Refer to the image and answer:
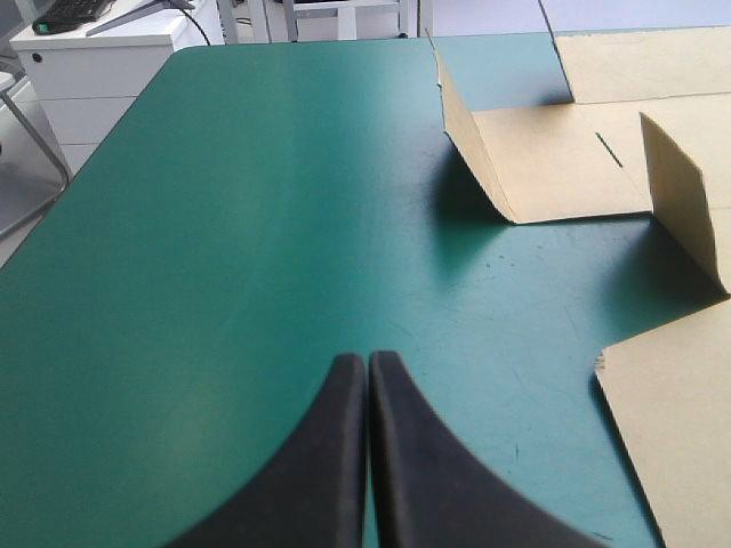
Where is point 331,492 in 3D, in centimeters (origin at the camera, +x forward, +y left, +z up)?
(6.9, 0.4, -3.0)

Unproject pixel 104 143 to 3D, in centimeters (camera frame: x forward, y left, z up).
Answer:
(56.7, 25.5, 10.3)

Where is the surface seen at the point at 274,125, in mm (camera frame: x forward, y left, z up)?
(574, 88, 123)

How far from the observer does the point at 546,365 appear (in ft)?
1.072

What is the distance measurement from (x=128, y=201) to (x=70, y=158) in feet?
4.693

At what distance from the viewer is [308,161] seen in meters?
0.516

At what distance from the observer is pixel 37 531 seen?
0.274 m

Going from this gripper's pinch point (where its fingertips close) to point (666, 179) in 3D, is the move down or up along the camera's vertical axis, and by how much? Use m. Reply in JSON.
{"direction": "up", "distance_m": 0.078}

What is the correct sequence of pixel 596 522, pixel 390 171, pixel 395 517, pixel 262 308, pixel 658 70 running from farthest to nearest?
1. pixel 658 70
2. pixel 390 171
3. pixel 262 308
4. pixel 596 522
5. pixel 395 517

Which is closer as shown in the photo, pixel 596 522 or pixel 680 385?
pixel 596 522

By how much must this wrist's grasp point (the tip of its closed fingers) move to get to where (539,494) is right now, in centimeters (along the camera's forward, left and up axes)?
(15.1, -8.3, -8.7)

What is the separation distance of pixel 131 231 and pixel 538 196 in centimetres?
32.5

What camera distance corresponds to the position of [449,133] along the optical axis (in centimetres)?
41.0

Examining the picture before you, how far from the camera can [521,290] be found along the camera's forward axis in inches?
14.71

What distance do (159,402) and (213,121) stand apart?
1.134 feet

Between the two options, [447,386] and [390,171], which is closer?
[447,386]

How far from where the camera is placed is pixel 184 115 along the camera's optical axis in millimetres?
604

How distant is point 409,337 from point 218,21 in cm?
166.6

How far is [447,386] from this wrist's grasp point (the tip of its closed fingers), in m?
0.212

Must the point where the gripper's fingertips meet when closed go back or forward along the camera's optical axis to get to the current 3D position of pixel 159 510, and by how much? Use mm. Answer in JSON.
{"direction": "forward", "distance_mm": 158}

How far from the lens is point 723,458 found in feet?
0.911

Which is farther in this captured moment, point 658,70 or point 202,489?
point 658,70

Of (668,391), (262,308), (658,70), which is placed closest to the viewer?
(668,391)

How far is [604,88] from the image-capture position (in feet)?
1.897

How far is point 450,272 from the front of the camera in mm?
392

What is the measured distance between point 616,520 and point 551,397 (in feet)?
0.220

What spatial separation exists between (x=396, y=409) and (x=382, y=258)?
31.8 cm
